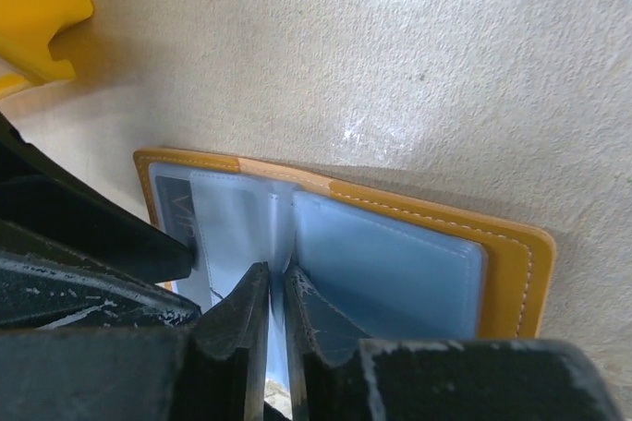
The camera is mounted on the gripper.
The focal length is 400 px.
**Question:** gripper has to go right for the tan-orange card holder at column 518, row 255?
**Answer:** Yes.

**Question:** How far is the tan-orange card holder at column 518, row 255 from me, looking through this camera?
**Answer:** 9.8 centimetres.

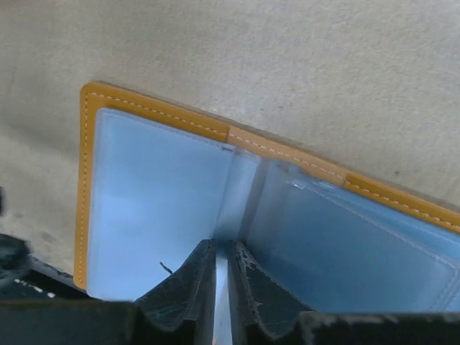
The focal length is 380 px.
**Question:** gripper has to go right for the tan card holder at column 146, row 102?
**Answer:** No.

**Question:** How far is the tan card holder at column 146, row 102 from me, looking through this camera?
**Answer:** 13.8 centimetres.

